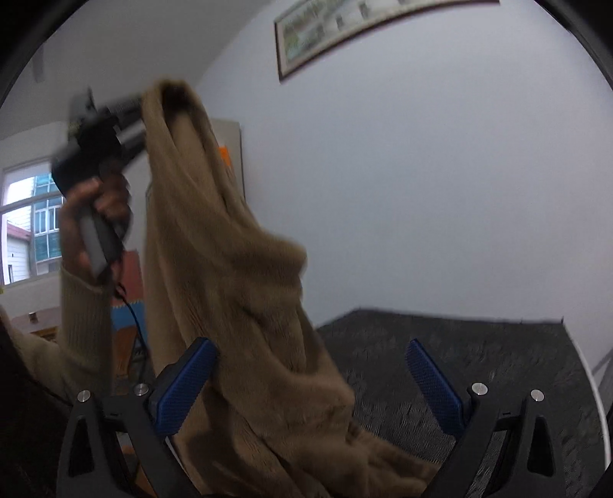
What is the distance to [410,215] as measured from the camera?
66.7 cm

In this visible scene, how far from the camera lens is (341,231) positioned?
0.86m

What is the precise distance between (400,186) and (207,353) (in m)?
0.72

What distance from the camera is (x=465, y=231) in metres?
0.55

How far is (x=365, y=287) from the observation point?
81.8 centimetres

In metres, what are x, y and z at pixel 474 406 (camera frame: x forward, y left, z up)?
(0.055, -0.056, -0.048)

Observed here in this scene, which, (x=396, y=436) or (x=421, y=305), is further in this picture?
(x=421, y=305)

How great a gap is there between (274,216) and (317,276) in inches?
14.85

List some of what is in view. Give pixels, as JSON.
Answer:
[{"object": "brown fleece garment", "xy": [238, 290]}]

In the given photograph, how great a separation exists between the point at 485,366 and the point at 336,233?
0.67 meters

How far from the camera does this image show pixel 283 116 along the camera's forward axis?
99.5 centimetres

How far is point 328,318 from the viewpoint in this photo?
0.96 m

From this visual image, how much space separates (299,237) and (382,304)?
45.6 centimetres

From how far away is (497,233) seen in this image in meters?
0.49

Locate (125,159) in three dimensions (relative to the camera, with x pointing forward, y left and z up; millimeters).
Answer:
(196, 219, 125)

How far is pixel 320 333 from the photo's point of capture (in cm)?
61.0

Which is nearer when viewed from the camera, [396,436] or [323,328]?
[396,436]

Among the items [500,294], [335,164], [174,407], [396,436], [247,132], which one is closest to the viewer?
[174,407]
